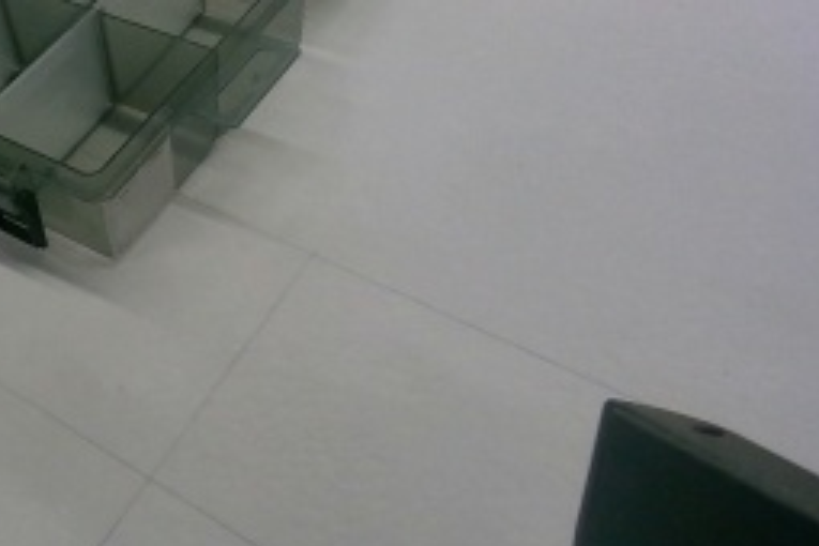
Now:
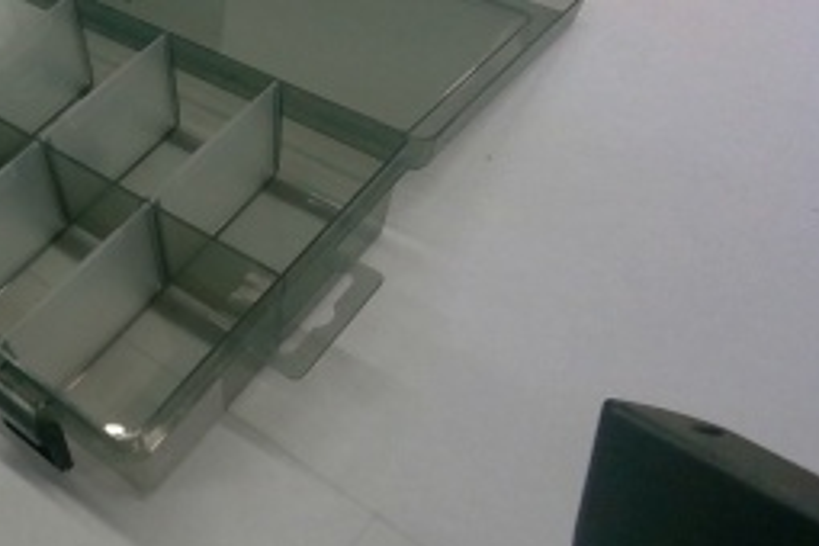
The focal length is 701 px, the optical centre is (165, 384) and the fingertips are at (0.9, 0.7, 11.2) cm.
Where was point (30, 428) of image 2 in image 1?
[5, 196]
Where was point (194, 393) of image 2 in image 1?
[146, 147]
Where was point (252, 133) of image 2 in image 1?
out of view
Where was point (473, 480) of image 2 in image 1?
[392, 220]
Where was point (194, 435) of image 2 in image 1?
[151, 209]
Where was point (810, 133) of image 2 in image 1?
out of view
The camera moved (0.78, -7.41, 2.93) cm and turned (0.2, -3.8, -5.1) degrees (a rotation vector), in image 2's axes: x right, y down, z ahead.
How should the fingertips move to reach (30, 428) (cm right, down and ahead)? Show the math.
In image 1: (5, 196)
Lens distortion: small
With the camera's turn undone = (5, 196) rotated by (-0.2, 3.8, 5.1) degrees = (70, 190)
Disparity in y = 190 - 428 = -238 px
Pixels from centre = 190 - 384 = -194 px
Depth = (focal length * move down - pixels from centre * move ahead) / disparity = (701 * (-7.41) - (-194) * 2.93) / (-238) = (-5194.41 - (-568.42)) / (-238) = -4625.99 / (-238) = 19.4 cm
Right of the camera = (x - centre x) * depth / focal length = (30 - 165) * 19.4 / 701 = -3.7 cm
Down from the camera = (y - centre y) * depth / focal length = (428 - 384) * 19.4 / 701 = 1.2 cm
Offset = (right, down, depth) - fingertips = (-3.7, 1.2, 19.4) - (0.9, 0.7, 11.2) = (-4.6, 0.5, 8.2) cm
If I closed now, would that point be between the fingertips? no
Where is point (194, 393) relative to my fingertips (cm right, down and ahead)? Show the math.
In image 1: (146, 147)
Lens distortion: small
With the camera's turn undone = (146, 147) rotated by (-0.2, 3.8, 5.1) degrees = (213, 151)
Disparity in y = 151 - 393 = -242 px
Pixels from centre = 151 - 384 = -233 px
Depth = (focal length * move down - pixels from centre * move ahead) / disparity = (701 * (-7.41) - (-233) * 2.93) / (-242) = (-5194.41 - (-682.69)) / (-242) = -4511.72 / (-242) = 18.6 cm
Right of the camera = (x - centre x) * depth / focal length = (194 - 165) * 18.6 / 701 = 0.8 cm
Down from the camera = (y - centre y) * depth / focal length = (393 - 384) * 18.6 / 701 = 0.2 cm
Offset = (right, down, depth) - fingertips = (0.8, 0.2, 18.6) - (0.9, 0.7, 11.2) = (-0.1, -0.5, 7.4) cm
If I closed now, would that point be between the fingertips? no
